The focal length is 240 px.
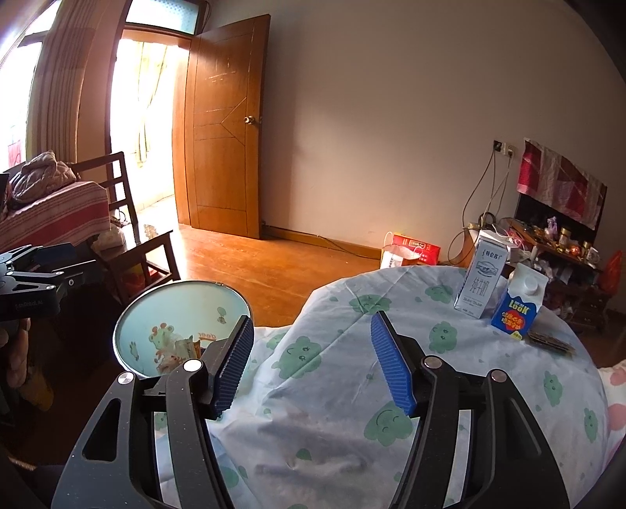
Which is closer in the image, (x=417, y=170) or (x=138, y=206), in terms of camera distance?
(x=417, y=170)

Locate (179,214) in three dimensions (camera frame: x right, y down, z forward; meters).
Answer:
(-1.353, -0.438, 2.229)

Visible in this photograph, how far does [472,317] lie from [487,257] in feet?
0.36

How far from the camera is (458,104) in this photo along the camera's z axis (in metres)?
1.14

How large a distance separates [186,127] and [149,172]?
1659 mm

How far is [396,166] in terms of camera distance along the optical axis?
1503mm

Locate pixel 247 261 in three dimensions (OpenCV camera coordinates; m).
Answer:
(-0.443, 0.034, 1.686)

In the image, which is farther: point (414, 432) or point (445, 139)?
point (445, 139)

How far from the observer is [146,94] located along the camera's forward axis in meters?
2.31

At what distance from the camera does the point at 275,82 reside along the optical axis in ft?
4.89

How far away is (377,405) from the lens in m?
0.21

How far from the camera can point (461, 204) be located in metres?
1.42

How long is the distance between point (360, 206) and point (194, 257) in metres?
1.30

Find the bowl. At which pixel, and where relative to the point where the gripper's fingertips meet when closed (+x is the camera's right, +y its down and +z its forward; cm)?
(176, 305), offset (-25.1, 5.5, 26.9)

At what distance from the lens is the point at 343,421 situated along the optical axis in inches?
7.58

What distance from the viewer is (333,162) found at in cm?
164.7

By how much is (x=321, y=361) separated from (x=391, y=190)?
1.56 meters

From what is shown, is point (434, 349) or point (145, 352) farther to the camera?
point (145, 352)
